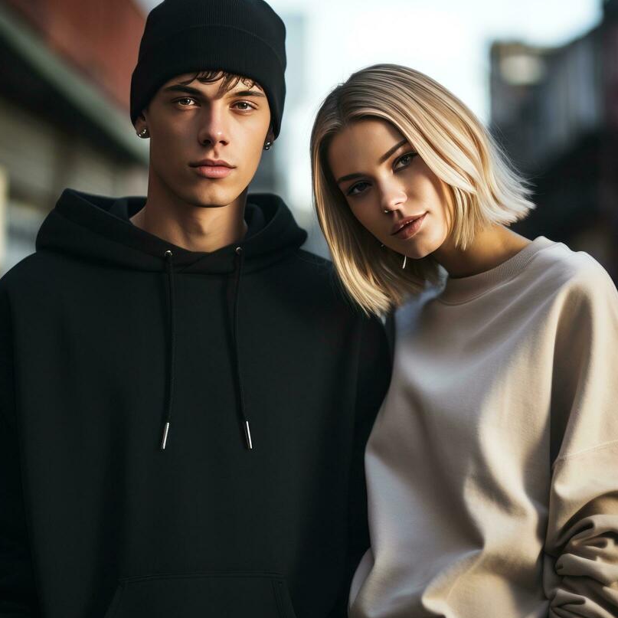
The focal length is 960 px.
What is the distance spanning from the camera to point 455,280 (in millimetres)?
2533

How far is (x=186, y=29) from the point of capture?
2.51 m

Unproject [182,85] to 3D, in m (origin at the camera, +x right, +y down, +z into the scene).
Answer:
(-0.32, -0.57, 2.47)

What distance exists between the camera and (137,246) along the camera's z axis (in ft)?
8.22

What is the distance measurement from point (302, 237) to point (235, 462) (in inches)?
28.0

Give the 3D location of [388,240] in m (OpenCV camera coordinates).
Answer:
(0.21, -0.18, 2.48)

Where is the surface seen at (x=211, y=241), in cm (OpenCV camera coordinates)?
(-26, -18, 258)

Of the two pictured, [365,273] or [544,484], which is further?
[365,273]

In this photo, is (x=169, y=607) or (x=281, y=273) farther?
(x=281, y=273)

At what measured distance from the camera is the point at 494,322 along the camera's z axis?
2.34 m

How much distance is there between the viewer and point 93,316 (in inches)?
95.0

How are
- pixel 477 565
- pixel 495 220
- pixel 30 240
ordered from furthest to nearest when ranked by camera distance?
pixel 30 240 > pixel 495 220 > pixel 477 565

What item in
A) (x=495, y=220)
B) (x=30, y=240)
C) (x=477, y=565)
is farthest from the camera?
(x=30, y=240)

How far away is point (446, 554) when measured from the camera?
85.7 inches

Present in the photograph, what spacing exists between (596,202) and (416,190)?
2231cm

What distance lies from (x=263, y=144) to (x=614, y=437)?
1187 millimetres

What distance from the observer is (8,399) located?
2.39 meters

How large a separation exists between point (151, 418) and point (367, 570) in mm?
639

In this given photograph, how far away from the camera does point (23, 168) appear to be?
9.97m

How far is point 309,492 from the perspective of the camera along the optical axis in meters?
2.41

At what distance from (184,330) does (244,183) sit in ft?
1.36

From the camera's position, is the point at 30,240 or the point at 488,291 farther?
the point at 30,240

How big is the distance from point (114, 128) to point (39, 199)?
55.6 inches
